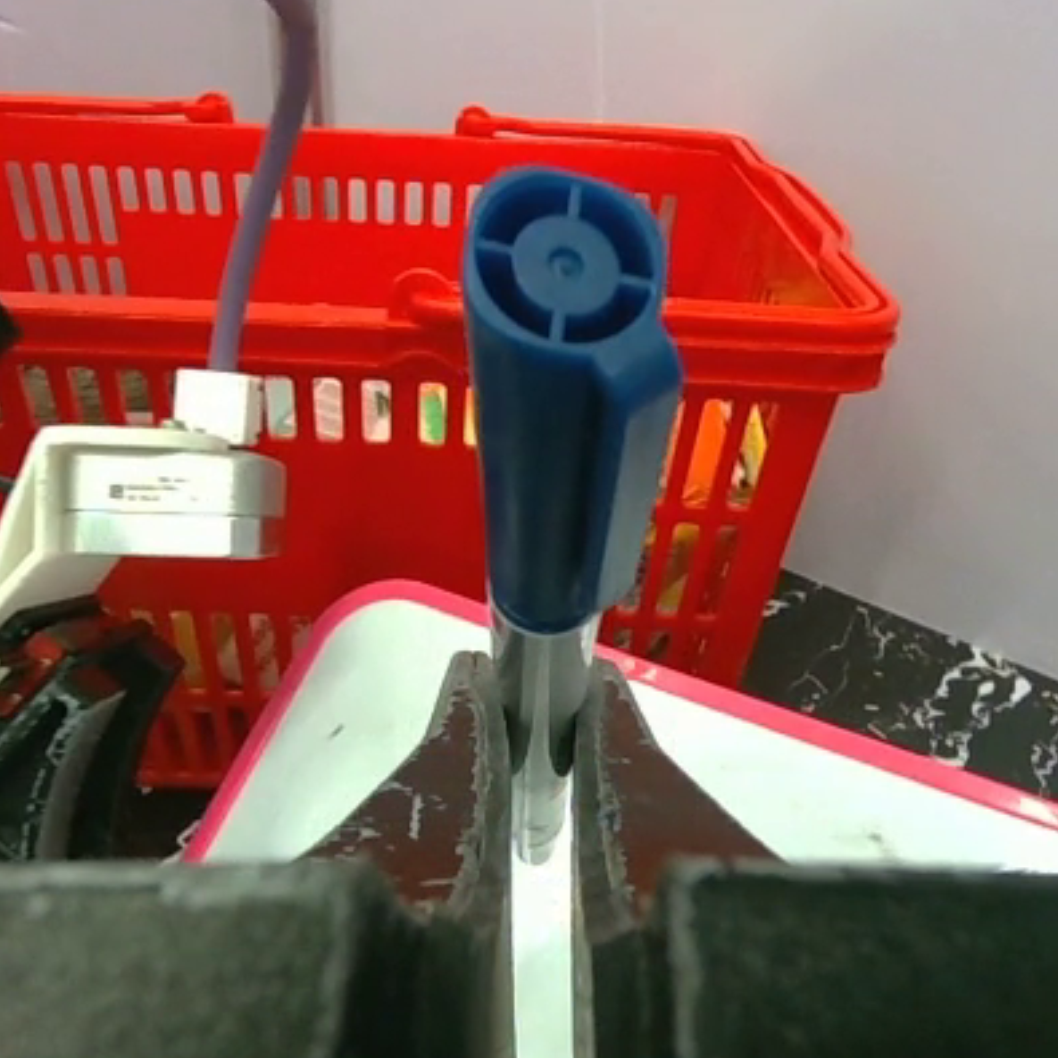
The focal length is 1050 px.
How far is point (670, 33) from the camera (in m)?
0.574
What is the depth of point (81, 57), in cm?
61.0
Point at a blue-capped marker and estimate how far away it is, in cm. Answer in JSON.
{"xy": [563, 266], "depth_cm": 6.2}
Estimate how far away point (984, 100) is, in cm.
49.1
